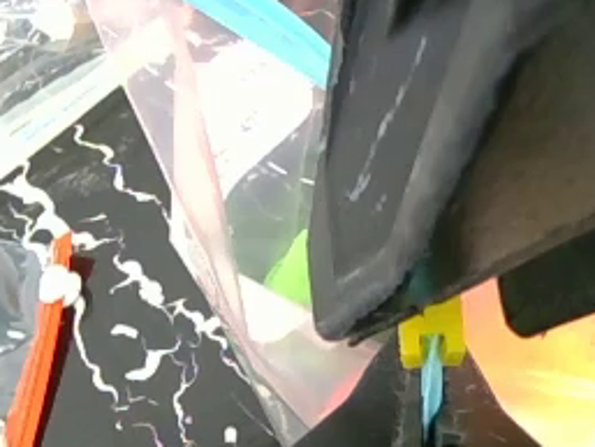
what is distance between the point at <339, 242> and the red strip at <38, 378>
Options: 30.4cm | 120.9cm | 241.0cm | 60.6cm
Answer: 30.4cm
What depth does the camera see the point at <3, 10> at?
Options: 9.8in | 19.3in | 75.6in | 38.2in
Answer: 19.3in
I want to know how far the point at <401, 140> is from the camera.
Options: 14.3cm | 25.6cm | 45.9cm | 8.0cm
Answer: 8.0cm
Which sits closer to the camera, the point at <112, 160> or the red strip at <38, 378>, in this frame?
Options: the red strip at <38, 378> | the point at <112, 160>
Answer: the red strip at <38, 378>
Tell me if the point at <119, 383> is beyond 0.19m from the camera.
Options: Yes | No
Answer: Yes
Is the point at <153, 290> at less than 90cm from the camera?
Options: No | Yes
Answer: Yes
